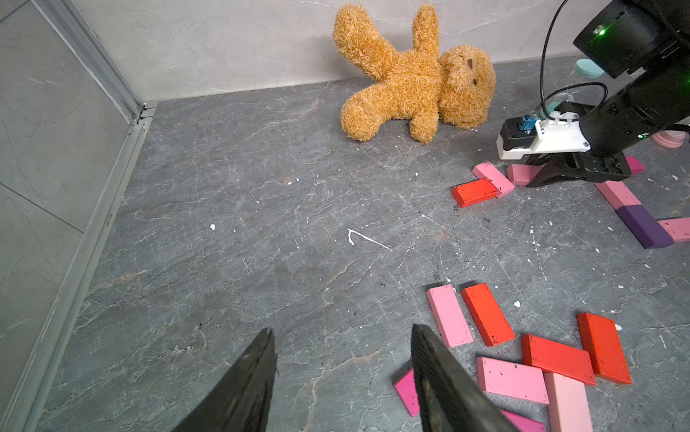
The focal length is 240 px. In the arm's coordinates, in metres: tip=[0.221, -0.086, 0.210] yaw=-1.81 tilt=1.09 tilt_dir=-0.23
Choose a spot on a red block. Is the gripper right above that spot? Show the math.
Red block: at (547, 354)
Going straight down, the gripper lands at: (345, 374)
Gap right in the image ≈ 0.208 m
Gap up in the image ≈ 0.015 m
Image right, in the arm's axes = (cos(yaw), sin(yaw)) = (cos(-1.81), sin(-1.81)) = (-0.237, -0.972)
Image up, in the arm's axes = (-sin(yaw), cos(yaw)) = (0.972, -0.237)
Move = gap right * image right + gap up * image up = 0.208 * (-0.237, -0.972) + 0.015 * (0.972, -0.237) = (-0.035, -0.206) m
Goal = tip + move = (0.221, -0.086) + (-0.035, -0.206) = (0.186, -0.292) m
Length of the move = sqrt((-0.035)^2 + (-0.206)^2) = 0.209 m
Lined up (within 0.02 m)? 0.209 >= 0.02, so no
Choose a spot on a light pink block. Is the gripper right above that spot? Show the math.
Light pink block: at (506, 378)
Going straight down, the gripper lands at: (345, 374)
Gap right in the image ≈ 0.160 m
Gap up in the image ≈ -0.004 m
Image right, in the arm's axes = (cos(yaw), sin(yaw)) = (cos(-1.81), sin(-1.81)) = (-0.237, -0.972)
Image up, in the arm's axes = (-sin(yaw), cos(yaw)) = (0.972, -0.237)
Move = gap right * image right + gap up * image up = 0.160 * (-0.237, -0.972) + (-0.004) * (0.972, -0.237) = (-0.042, -0.155) m
Goal = tip + move = (0.221, -0.086) + (-0.042, -0.155) = (0.179, -0.241) m
Length of the move = sqrt((-0.042)^2 + (-0.155)^2) = 0.161 m
Lined up (within 0.02 m)? 0.161 >= 0.02, so no
